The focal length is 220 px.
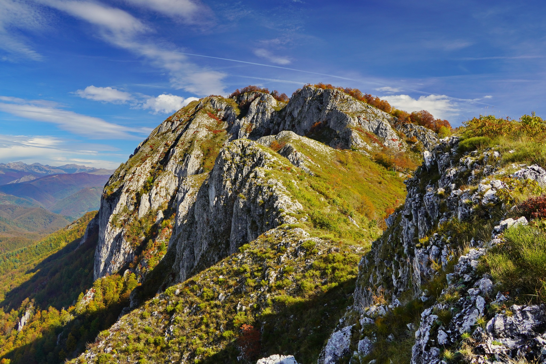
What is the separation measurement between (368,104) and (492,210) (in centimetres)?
8020

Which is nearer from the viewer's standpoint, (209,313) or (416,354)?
(416,354)

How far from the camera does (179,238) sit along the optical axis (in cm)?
5688

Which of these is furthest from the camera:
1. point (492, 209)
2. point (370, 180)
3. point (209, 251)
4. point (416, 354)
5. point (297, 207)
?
point (370, 180)

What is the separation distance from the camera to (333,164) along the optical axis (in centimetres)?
5278

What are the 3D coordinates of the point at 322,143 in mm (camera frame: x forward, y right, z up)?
(66500, 14742, 11383)

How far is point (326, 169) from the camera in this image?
48.6m

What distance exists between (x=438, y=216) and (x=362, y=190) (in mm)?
37160

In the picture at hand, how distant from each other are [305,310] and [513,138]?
15.0 metres

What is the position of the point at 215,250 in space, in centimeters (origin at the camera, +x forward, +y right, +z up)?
(3722, -962, -1141)

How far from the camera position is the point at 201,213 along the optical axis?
47.6 metres

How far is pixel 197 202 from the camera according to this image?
1972 inches

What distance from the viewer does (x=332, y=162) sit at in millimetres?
53500

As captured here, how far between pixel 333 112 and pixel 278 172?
1991 inches

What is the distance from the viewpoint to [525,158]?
28.3 ft

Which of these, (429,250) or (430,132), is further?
(430,132)

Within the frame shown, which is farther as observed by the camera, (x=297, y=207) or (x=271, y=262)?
(x=297, y=207)

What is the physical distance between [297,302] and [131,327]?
48.0ft

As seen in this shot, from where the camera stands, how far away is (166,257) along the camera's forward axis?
193 ft

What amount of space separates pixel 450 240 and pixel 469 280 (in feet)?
7.83

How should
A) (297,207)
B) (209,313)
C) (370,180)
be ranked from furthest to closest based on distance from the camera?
(370,180)
(297,207)
(209,313)

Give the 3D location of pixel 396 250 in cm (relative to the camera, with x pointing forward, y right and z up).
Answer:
(1144, 632, -351)

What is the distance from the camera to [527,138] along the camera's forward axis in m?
9.62
